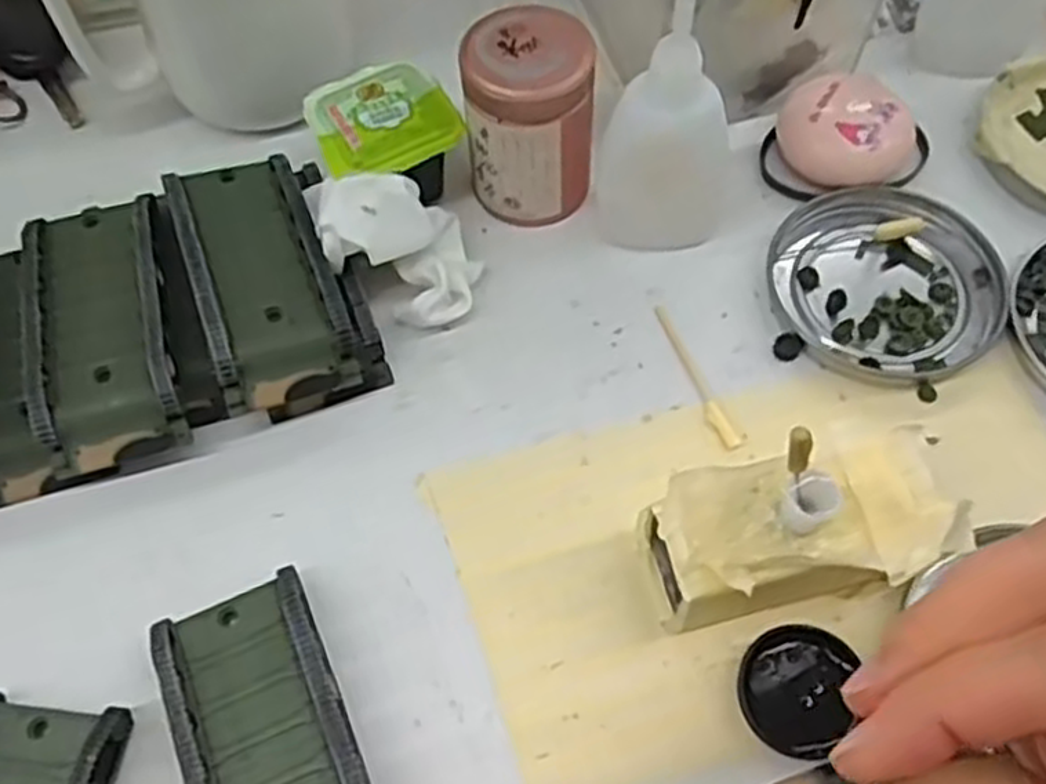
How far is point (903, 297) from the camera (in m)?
0.33
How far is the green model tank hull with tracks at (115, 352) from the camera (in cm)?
32.2
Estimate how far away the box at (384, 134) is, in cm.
35.3
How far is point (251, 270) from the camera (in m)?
0.31
